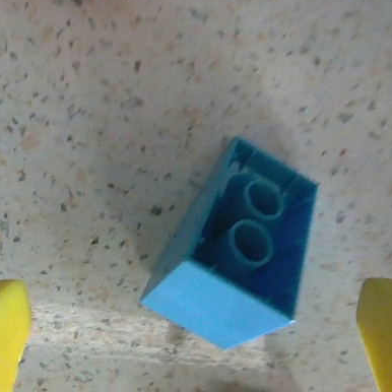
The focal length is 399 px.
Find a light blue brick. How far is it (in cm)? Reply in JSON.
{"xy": [231, 258], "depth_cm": 10.3}
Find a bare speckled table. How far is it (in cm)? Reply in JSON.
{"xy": [389, 37], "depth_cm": 13.3}
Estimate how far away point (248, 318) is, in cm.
10.4
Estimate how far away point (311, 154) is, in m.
0.134
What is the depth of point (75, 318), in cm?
13.4
